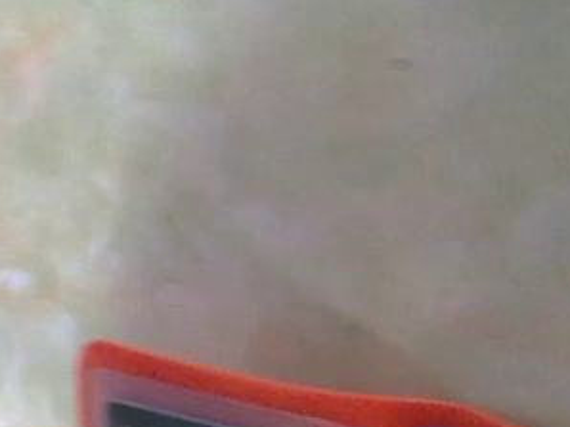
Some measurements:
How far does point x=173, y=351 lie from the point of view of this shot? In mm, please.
176 millimetres.
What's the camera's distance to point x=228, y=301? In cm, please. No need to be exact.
16 centimetres.
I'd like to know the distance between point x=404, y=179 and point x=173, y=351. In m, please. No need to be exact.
0.08 metres.
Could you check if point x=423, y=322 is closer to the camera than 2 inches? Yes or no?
No.
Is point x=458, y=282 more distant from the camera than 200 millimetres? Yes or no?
No.
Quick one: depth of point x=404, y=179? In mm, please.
128 millimetres.
